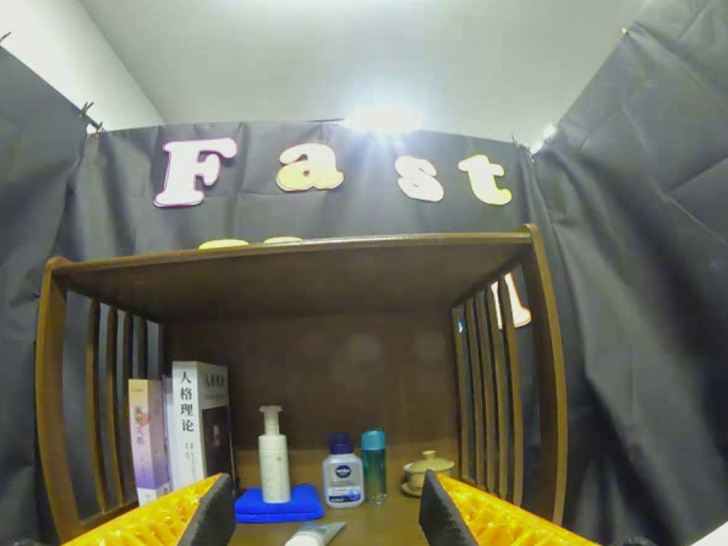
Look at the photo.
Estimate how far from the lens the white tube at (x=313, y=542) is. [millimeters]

Roughly 316 millimeters.

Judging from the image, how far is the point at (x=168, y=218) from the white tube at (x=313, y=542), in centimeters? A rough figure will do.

Approximately 123 centimeters.

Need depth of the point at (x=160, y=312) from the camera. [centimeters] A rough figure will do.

It's about 59 centimeters away.

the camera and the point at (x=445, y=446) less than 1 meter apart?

yes

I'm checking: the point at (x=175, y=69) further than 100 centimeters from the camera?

yes

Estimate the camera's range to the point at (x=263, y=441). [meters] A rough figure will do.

0.53 meters.

